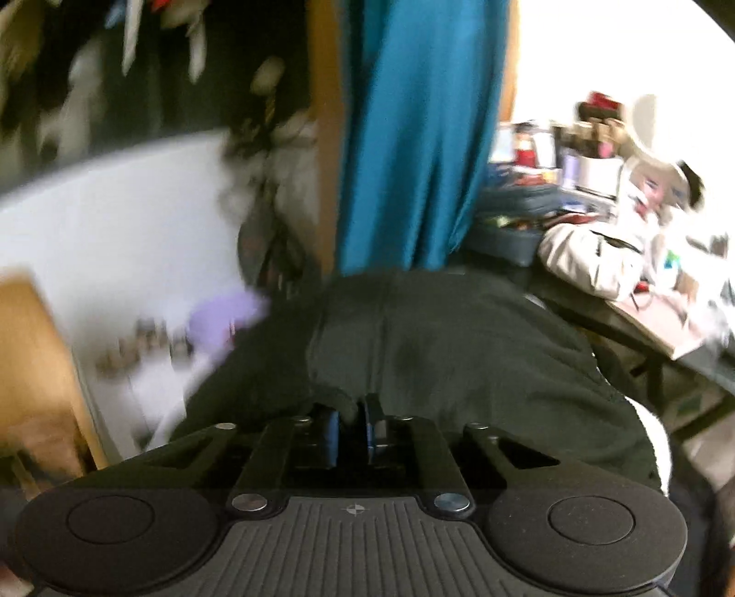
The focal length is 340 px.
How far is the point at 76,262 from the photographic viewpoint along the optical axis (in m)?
1.145

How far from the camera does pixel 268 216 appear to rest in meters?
1.401

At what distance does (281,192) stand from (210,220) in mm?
379

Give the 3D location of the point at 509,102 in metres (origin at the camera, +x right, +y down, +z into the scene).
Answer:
(0.413, -0.565, 0.705)

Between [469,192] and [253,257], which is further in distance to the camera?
[253,257]

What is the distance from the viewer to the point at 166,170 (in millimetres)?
1273

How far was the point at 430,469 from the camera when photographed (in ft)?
0.222

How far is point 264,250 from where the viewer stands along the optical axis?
1.473 meters

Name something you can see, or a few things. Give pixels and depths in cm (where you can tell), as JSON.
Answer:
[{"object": "teal curtain", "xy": [414, 138], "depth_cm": 49.5}, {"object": "black garment", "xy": [437, 349]}]

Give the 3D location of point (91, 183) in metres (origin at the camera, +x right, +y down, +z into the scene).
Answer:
(-1.101, -0.568, 1.064)

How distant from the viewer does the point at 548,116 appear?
2.449 feet

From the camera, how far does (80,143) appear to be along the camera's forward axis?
94.6 cm

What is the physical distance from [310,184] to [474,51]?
1.132 m

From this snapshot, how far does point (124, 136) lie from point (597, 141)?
167.9 cm

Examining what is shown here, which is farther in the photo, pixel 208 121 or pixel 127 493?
pixel 208 121

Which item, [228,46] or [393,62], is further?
[228,46]

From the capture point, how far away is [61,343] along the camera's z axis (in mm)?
632

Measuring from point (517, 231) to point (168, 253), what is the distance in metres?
1.473
